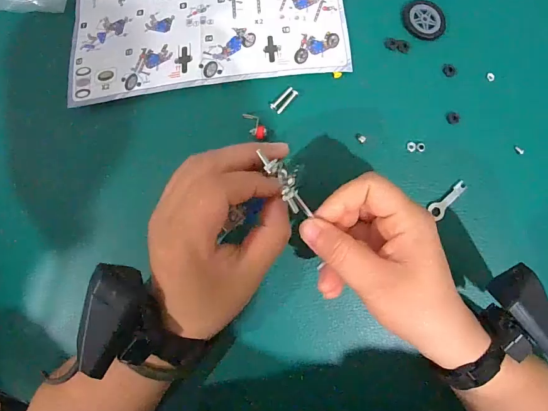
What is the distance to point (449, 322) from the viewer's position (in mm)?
206

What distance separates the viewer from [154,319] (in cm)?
21.0

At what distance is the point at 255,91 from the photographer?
28.3 centimetres

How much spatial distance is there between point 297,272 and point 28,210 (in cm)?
23.3

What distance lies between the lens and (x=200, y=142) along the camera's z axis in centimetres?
28.2

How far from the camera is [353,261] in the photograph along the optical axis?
0.21 metres

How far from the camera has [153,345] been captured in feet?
0.70

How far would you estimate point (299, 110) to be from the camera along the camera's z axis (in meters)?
0.28

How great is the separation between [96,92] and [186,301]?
0.19 metres

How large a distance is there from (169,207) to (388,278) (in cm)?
12.5

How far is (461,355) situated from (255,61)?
0.25 meters

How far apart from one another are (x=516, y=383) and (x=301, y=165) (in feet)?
0.75

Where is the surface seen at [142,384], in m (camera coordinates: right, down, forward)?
(-0.096, 0.129, 0.247)

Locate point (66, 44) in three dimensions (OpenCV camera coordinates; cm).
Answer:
(-18.3, -13.7, 28.0)

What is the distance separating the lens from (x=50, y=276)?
0.945 ft

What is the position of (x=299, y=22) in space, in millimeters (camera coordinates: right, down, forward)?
(18, -143, 280)

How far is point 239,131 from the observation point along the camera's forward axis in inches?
11.10
